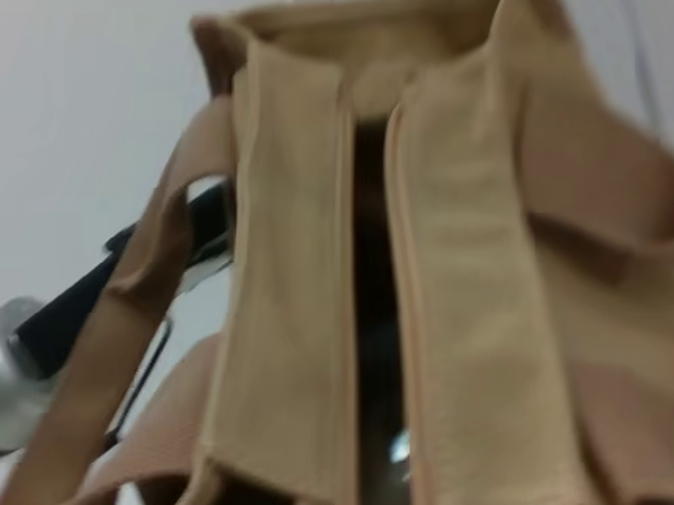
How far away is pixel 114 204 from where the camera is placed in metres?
0.902

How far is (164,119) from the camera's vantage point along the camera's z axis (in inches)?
36.49

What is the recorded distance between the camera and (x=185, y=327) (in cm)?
94.7

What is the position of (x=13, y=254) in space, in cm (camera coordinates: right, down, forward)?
(-29.0, 0.2, 85.6)

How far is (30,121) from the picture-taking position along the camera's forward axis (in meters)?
0.865

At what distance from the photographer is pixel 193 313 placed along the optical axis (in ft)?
3.114

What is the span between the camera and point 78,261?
0.885 m

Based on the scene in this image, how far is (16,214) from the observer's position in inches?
33.77

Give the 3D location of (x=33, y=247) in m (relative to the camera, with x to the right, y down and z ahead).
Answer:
(-0.275, -0.004, 0.865)

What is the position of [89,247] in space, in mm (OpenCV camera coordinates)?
(-231, -4, 890)

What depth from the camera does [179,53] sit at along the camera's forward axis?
93.5cm

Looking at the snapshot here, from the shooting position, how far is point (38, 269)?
0.867m
